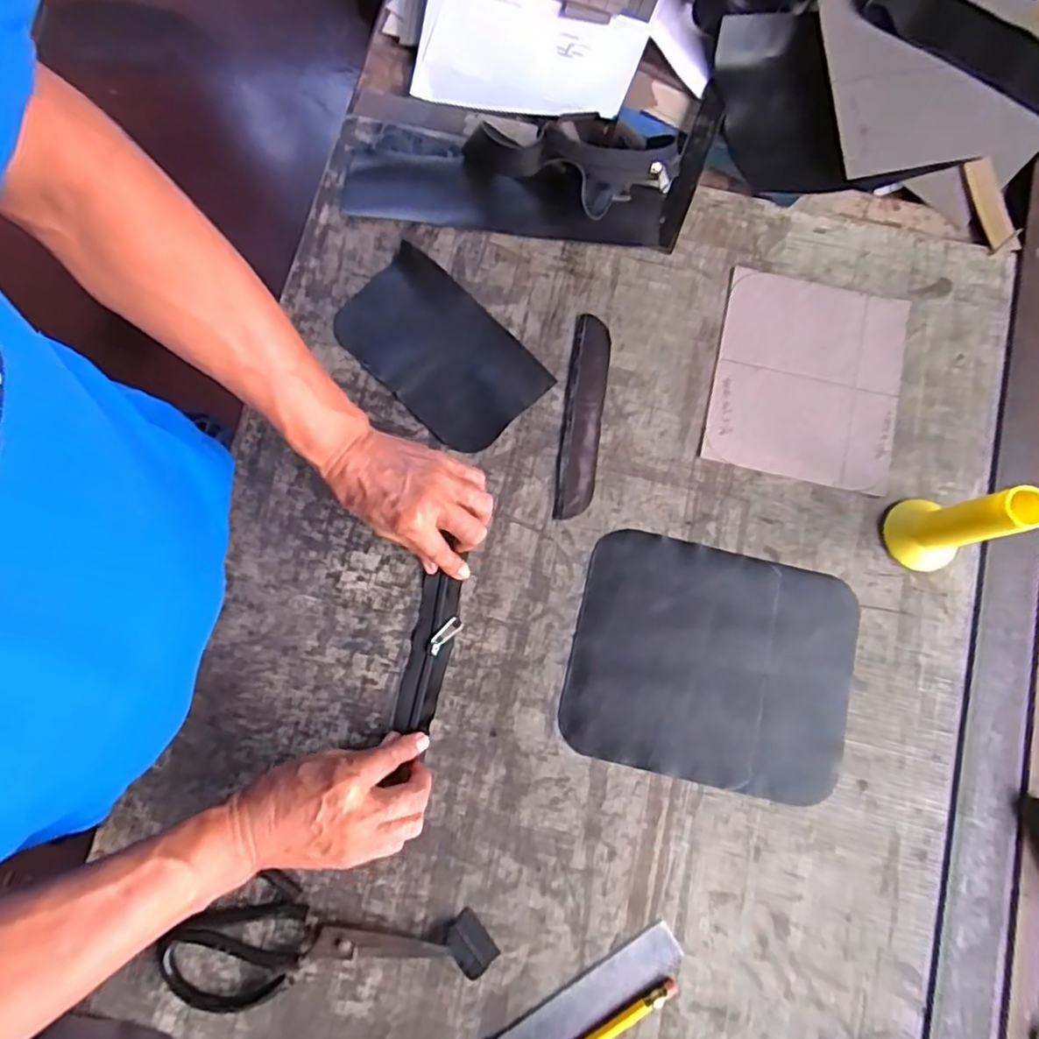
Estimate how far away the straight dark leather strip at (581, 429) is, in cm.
55.1
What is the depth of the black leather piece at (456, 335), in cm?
56.6
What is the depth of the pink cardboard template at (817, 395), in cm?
56.3
